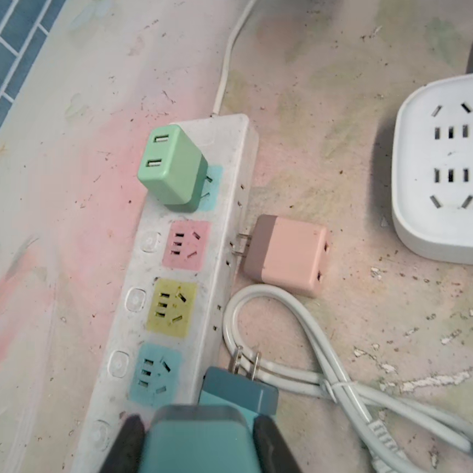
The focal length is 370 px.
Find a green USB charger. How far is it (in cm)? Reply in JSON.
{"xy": [172, 172], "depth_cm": 24.1}
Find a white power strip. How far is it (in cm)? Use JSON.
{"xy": [164, 340], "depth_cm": 24.7}
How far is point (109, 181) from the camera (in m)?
0.383
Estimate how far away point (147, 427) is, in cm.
23.0
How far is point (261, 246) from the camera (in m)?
0.241
